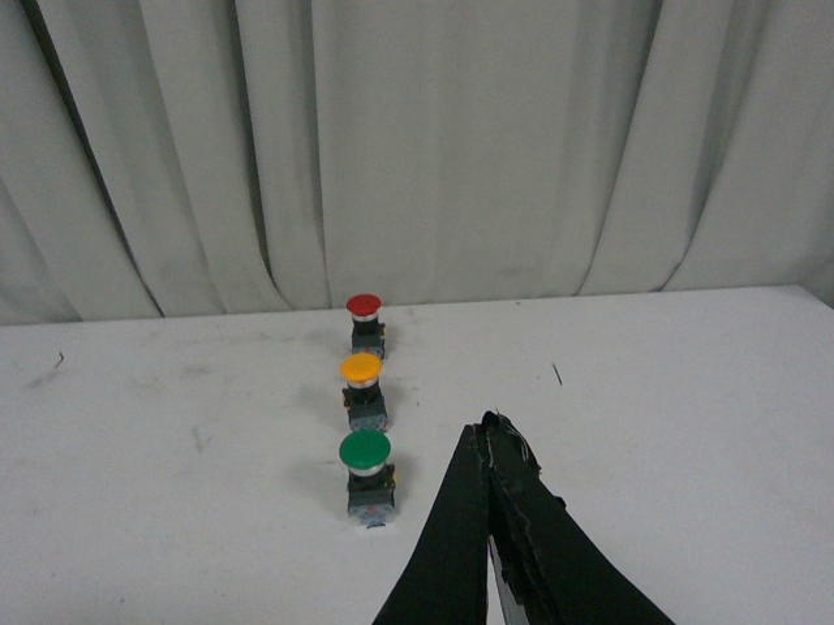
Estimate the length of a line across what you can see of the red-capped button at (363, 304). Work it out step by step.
True size ≈ 3.7 cm
Edge pixels: (347, 304), (381, 304)
Size in the image = 381 − 347 = 34 px
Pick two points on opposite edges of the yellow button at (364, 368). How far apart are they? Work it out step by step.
True size ≈ 3.5 cm
Edge pixels: (342, 368), (381, 368)
Size in the image = 381 − 342 = 39 px
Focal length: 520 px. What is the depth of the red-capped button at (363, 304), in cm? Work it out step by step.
Depth = focal length × true size / size in the image = 520 × 3.7 / 34 = 56.6 cm
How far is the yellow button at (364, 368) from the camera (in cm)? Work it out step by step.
Depth = focal length × true size / size in the image = 520 × 3.5 / 39 = 46.7 cm
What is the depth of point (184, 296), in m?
0.664
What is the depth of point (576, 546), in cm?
6.8
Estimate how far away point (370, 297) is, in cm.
56.8
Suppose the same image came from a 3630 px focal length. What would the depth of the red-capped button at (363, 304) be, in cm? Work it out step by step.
Depth = focal length × true size / size in the image = 3630 × 3.7 / 34 = 395.0 cm
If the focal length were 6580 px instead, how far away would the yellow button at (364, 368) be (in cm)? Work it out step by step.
Depth = focal length × true size / size in the image = 6580 × 3.5 / 39 = 590.5 cm
